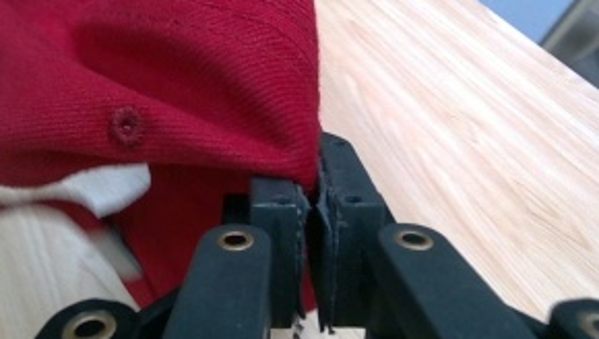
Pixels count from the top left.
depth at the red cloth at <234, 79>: 8.6 centimeters
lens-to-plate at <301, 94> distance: Not in view
